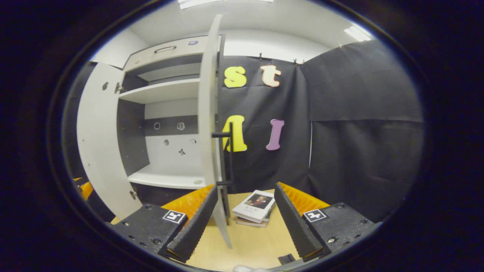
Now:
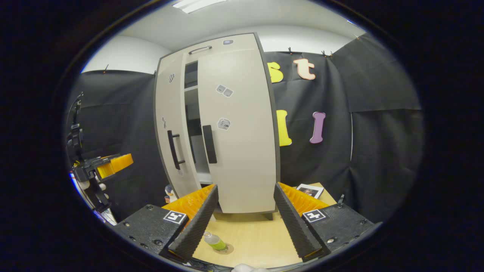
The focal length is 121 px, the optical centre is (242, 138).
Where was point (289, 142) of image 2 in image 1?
[244, 148]
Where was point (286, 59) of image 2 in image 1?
[253, 65]
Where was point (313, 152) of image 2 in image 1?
[269, 158]
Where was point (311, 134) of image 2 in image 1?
[268, 141]
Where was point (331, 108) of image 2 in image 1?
[291, 116]
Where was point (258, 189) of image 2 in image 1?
hidden
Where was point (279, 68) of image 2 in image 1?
[244, 73]
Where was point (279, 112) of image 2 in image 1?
[236, 117]
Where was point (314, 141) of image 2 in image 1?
[270, 148]
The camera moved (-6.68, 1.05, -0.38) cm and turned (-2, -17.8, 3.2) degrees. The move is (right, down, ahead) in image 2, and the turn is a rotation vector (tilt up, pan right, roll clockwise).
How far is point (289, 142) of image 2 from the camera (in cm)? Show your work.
Same point in image 1: (244, 148)
Lens distortion: small
Without the rotation = (244, 148) rotated by (2, 17.8, -3.2) degrees = (283, 143)
Shift in x = 283 - 289 = -6 px, too small to triangulate
Depth by eye ≈ 91.4 cm
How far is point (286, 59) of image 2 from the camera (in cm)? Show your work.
Same point in image 1: (253, 65)
Lens distortion: too large to triangulate
Depth by eye ≈ 79.6 cm
